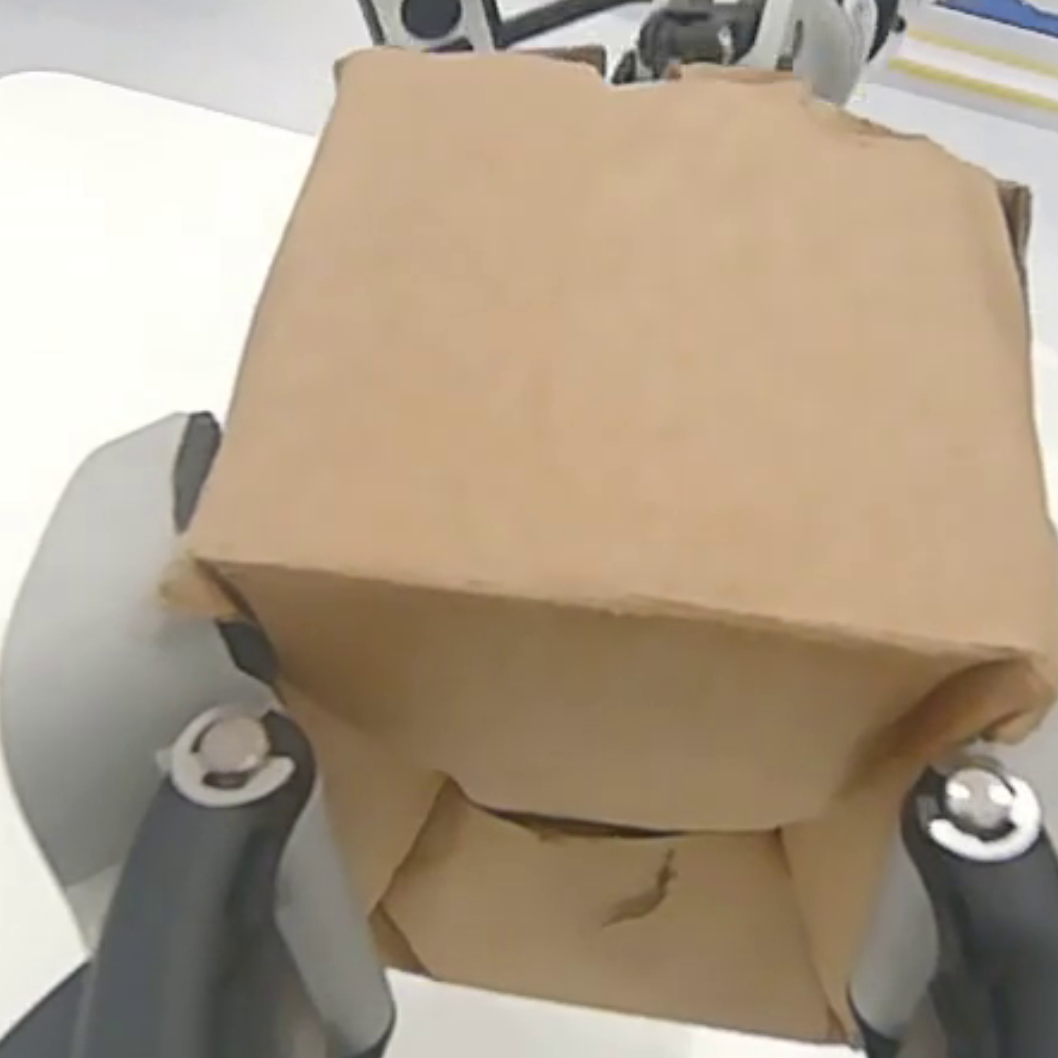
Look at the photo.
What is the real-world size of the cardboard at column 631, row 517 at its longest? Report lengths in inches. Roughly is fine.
4 in
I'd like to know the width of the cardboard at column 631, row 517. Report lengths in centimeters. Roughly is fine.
7 cm
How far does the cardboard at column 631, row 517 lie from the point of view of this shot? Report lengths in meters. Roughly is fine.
0.09 m
